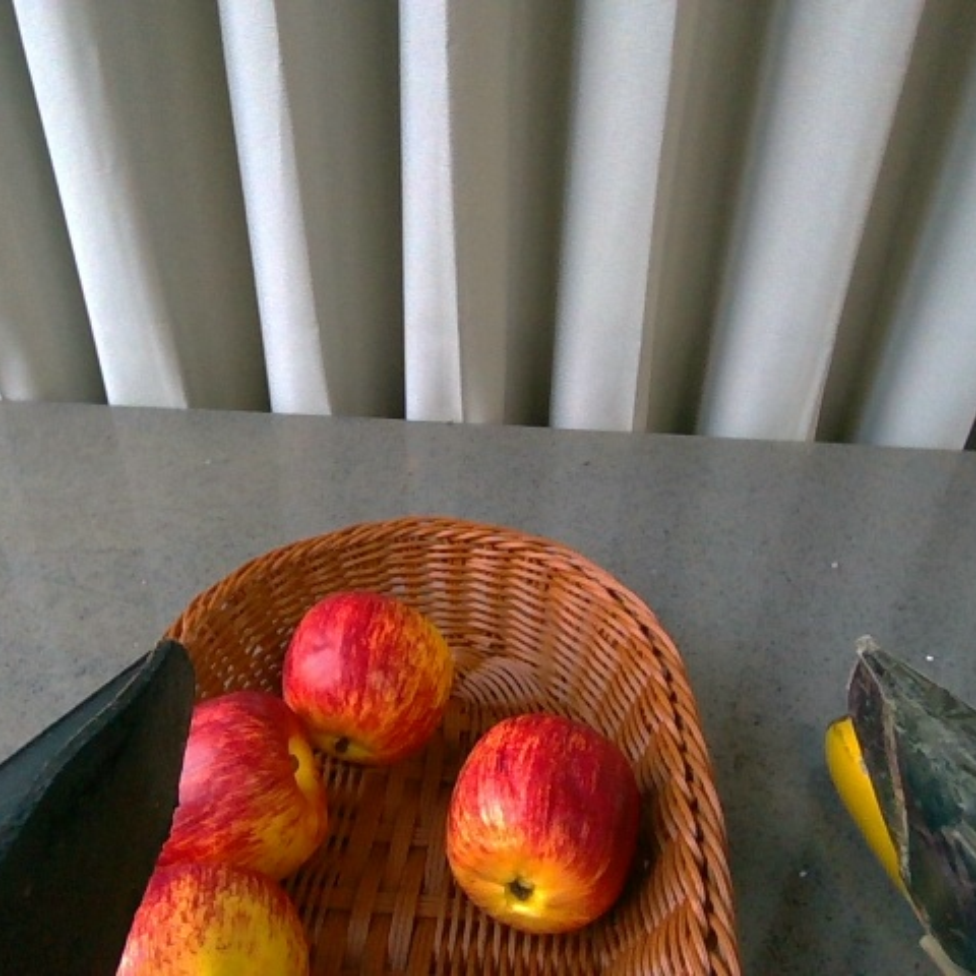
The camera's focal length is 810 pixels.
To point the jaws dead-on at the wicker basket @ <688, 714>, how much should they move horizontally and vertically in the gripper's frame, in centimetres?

8.8 cm to the right / 16.0 cm down

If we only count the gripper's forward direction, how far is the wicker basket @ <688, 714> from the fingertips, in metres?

0.153 m

